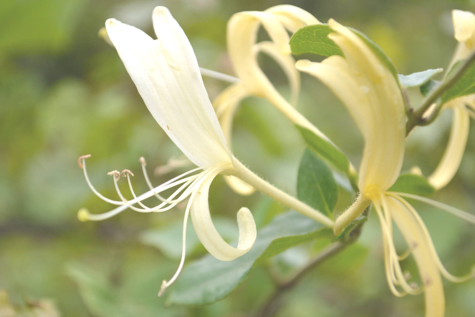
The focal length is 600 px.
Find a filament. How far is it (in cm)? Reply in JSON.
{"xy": [184, 238], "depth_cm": 7.9}
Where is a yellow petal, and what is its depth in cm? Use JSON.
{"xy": [367, 105], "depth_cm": 7.3}
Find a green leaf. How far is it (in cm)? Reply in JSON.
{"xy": [236, 271], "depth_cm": 9.4}
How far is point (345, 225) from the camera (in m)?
0.09
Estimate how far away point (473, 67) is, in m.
0.07
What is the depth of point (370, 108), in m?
0.07
